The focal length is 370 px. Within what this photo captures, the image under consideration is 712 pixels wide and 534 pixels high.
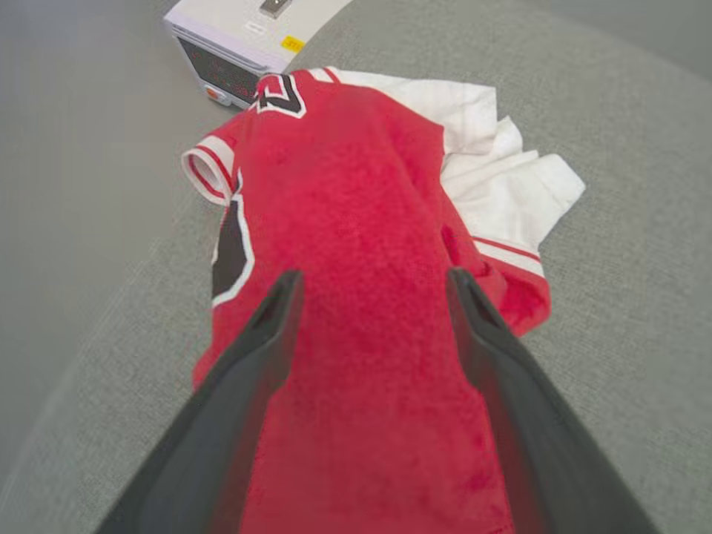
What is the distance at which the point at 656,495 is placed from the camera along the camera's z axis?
16.2 cm

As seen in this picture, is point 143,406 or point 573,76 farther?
point 573,76

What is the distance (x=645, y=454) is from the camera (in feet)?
0.55

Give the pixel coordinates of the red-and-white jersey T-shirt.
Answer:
[347,186]

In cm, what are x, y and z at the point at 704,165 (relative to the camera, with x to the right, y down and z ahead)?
(22.2, -6.5, 21.8)

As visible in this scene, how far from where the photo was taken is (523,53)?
0.24 metres

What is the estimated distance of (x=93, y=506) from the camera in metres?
0.18

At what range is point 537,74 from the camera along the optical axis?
0.24m

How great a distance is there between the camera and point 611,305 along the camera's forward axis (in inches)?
7.45

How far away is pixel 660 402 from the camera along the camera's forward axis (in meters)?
0.17

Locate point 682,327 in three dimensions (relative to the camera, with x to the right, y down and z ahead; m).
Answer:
(0.172, 0.032, 0.184)

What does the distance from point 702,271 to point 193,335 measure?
0.937 feet

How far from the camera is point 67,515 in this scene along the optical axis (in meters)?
0.18

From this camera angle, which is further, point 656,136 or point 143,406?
point 656,136

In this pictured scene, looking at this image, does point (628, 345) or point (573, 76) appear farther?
point (573, 76)

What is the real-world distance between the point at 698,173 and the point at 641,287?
0.10 m

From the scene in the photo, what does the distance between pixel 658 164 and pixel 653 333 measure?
0.363 feet
